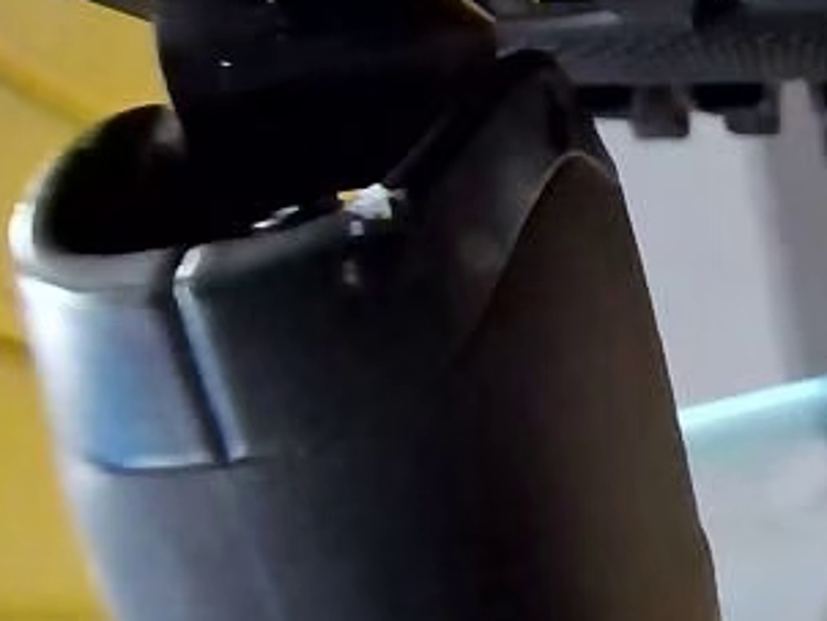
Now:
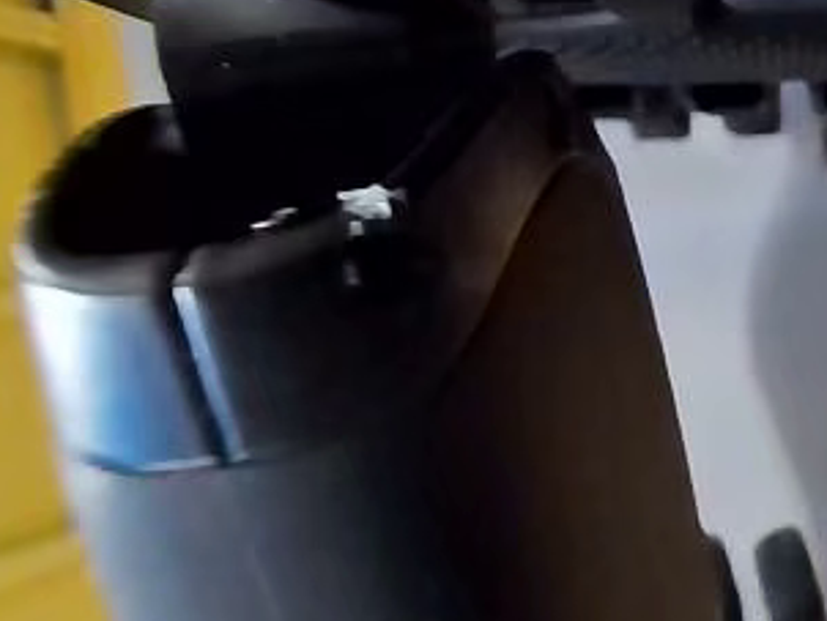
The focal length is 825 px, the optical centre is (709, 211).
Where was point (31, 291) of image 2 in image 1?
on the gripper
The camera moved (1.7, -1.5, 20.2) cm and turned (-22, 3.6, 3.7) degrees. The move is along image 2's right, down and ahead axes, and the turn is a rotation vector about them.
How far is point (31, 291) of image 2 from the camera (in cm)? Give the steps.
Match in image 1: it moves with the camera, so can't triangulate
Estimated depth ≈ 5.0 cm
